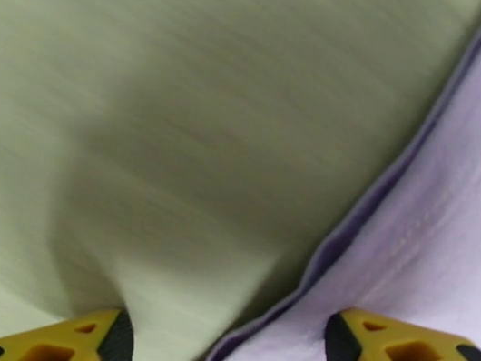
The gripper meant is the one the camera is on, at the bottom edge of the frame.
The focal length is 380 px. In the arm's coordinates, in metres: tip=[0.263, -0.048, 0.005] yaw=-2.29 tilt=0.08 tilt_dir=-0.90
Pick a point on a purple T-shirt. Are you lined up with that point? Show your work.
Purple T-shirt: at (476, 199)
Going straight down, the gripper lands at: (224, 336)
Error right in the picture ≈ 0.060 m
Error up in the picture ≈ 0.041 m
Picture right, in the arm's axes = (cos(yaw), sin(yaw)) = (cos(-2.29), sin(-2.29)) = (-0.659, -0.752)
Picture up, in the arm's axes = (-sin(yaw), cos(yaw)) = (0.752, -0.659)
Move = error right * picture right + error up * picture up = 0.060 * (-0.659, -0.752) + 0.041 * (0.752, -0.659) = (-0.009, -0.072) m
Target = tip + move = (0.263, -0.048) + (-0.009, -0.072) = (0.254, -0.120) m
Distance to move = sqrt((-0.009)^2 + (-0.072)^2) = 0.073 m
Lined up (within 0.02 m)? 0.073 >= 0.02, so no
